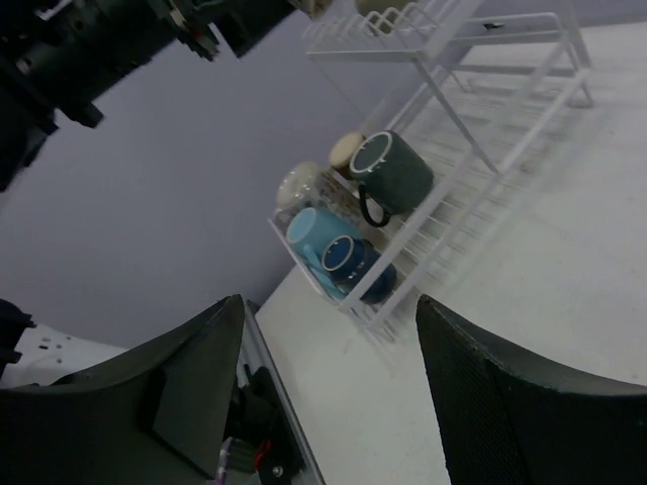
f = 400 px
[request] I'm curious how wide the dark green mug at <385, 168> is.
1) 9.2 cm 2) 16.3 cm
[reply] 1) 9.2 cm
